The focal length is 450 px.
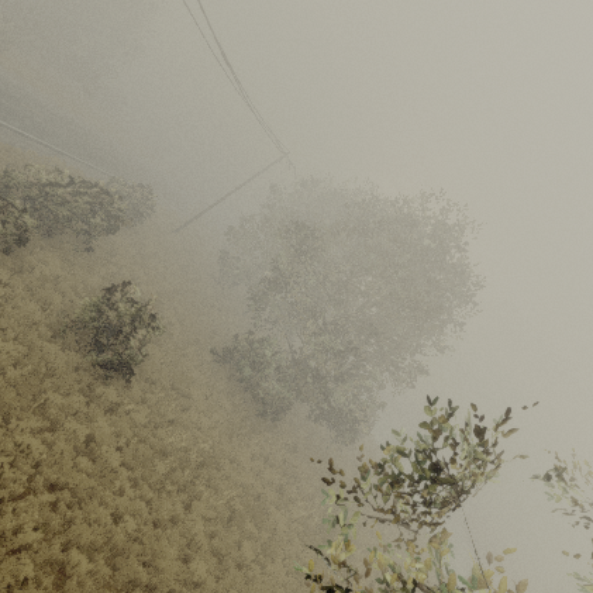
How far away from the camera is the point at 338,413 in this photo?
25818 millimetres

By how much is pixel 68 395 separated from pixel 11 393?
2.64 meters

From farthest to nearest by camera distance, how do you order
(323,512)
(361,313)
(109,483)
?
(361,313) → (323,512) → (109,483)

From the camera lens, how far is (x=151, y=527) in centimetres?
1141

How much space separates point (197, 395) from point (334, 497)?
1519 cm

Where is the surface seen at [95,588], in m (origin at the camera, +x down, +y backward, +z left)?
(6.05, -9.32, 4.12)

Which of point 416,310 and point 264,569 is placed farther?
point 416,310

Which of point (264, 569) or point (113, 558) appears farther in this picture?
point (264, 569)

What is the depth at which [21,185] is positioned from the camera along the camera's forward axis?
1814cm

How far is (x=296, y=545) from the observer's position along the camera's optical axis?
1624 centimetres

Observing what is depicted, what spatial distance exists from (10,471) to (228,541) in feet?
21.3

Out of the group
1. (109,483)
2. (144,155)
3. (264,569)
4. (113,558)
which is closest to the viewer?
(113,558)

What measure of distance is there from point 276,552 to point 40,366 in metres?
9.29

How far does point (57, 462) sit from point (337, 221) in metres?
20.4

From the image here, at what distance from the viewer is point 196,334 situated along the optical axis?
25416 millimetres

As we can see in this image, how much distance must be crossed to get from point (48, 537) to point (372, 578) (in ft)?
49.0

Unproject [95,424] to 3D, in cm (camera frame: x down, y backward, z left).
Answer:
(355, -1268, 543)

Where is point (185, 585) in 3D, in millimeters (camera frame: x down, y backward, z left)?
(7338, -11201, 2786)

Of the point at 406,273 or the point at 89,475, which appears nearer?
the point at 89,475
